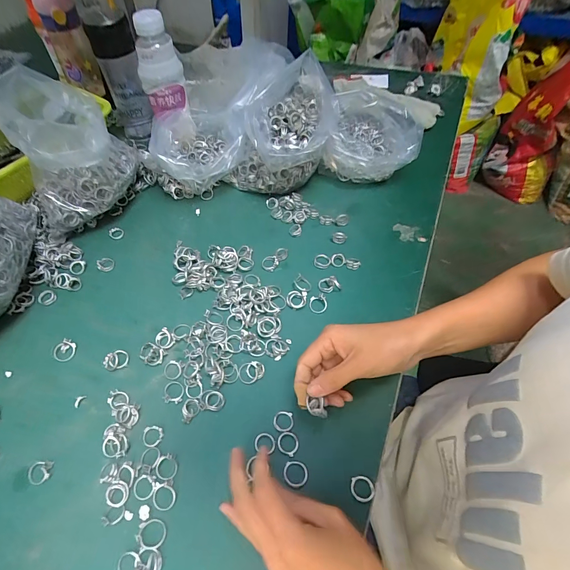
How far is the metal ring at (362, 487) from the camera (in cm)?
29.7
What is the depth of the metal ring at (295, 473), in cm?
30.7
